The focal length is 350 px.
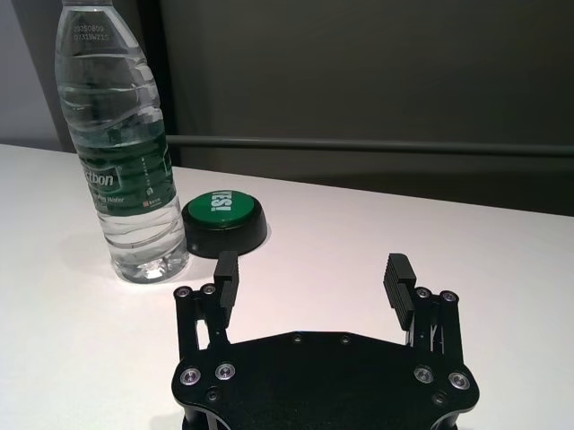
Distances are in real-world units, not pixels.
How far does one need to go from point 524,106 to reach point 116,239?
0.891 m

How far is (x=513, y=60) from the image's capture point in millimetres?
755

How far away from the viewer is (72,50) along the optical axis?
214mm

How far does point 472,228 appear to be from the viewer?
14.89 inches

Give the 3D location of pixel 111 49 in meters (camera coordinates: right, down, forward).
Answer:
(-0.110, -0.105, 0.218)

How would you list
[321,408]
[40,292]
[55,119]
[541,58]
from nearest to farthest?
[321,408], [40,292], [55,119], [541,58]

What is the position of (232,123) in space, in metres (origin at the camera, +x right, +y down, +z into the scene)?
(-0.151, -0.256, 0.945)

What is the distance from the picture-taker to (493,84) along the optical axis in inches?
30.98

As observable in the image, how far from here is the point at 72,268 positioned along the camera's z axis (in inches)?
12.70

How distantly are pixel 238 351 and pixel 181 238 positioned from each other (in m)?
0.218

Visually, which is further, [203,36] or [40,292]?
[203,36]

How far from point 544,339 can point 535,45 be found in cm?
74.1

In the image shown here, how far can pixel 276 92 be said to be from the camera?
88.1cm

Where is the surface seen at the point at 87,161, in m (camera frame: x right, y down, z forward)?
(-0.141, -0.040, 0.245)

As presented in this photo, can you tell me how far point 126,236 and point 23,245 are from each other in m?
0.161

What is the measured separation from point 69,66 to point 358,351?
0.770 ft

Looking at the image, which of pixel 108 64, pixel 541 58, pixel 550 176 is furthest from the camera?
pixel 550 176

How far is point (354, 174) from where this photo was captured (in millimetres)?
981

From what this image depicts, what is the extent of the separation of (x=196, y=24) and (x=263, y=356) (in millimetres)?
905

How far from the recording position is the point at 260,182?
0.483 m

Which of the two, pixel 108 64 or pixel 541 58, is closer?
pixel 108 64

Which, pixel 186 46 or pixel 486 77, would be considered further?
pixel 186 46

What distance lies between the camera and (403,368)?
10.4cm
